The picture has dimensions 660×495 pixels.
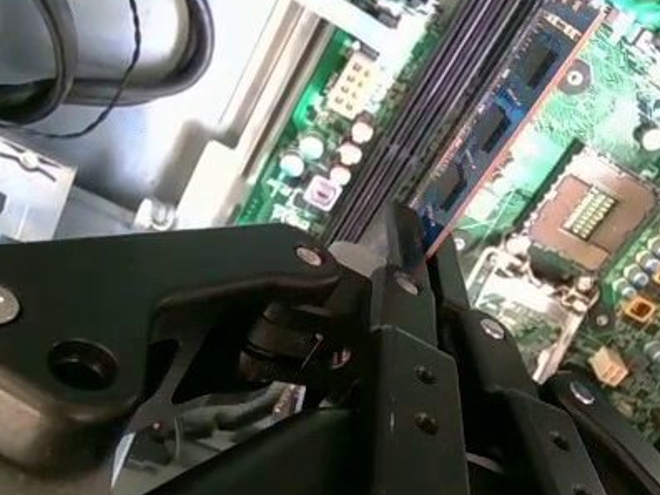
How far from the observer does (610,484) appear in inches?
3.98

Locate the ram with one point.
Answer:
(519,97)

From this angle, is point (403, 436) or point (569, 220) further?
point (569, 220)

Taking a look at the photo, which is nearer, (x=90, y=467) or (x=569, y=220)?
(x=90, y=467)

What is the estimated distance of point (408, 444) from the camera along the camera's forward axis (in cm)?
7.7

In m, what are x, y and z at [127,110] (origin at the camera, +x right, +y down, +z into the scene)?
(-0.074, -0.050, 0.251)

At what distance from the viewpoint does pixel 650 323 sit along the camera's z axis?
271 millimetres

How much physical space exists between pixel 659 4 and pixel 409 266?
0.15 m

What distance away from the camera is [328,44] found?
0.23m

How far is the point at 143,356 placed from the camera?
0.247 ft

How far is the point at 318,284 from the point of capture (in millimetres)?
111

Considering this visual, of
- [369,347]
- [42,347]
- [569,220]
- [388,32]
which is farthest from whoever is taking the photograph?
[569,220]

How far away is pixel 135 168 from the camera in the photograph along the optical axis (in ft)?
0.85

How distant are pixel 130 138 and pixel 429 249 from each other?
6.03 inches

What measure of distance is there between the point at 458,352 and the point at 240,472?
5.5 cm

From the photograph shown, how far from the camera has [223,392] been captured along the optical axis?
0.346 ft

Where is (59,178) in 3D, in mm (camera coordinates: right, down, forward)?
(-81, -21, 204)
